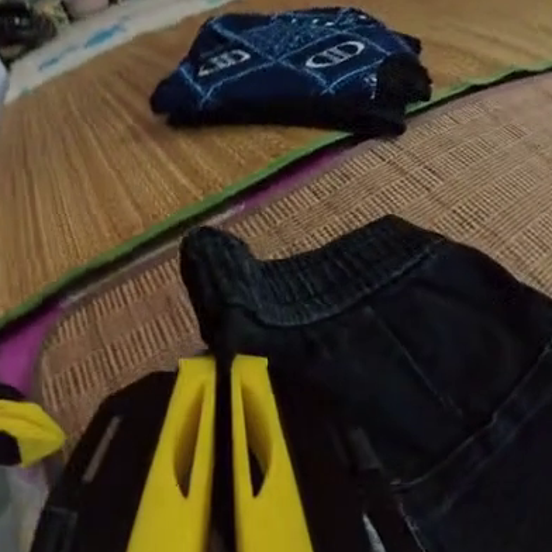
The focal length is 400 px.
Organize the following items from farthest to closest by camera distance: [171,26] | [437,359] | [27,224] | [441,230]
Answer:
1. [171,26]
2. [27,224]
3. [441,230]
4. [437,359]

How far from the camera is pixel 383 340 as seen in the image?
31.5 centimetres

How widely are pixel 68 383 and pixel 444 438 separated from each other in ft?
1.122

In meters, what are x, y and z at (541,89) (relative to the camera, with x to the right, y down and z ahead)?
(0.459, -0.341, 0.589)

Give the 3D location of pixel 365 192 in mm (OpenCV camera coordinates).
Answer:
(101, -96, 451)

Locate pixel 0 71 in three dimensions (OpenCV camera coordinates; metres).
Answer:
(-1.402, -1.186, 1.720)

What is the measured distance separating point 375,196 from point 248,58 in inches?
12.63

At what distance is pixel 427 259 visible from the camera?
1.181ft

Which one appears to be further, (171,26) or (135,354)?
(171,26)

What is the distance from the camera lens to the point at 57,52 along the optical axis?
1.432 m

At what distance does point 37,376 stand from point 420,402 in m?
0.371

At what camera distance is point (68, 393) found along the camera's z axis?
1.128 ft

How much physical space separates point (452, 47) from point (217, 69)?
1.564ft

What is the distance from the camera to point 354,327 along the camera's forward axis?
32.4 cm

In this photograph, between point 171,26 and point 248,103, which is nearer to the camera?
point 248,103

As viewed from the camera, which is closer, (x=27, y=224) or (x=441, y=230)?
(x=441, y=230)

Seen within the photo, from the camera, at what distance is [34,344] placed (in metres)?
0.394

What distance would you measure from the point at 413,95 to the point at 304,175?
0.213 m

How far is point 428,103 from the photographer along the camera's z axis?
0.558 meters

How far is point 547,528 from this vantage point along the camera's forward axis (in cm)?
20.1

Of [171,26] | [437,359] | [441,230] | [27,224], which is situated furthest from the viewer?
[171,26]

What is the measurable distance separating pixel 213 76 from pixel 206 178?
0.192 m

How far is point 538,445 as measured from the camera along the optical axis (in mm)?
241
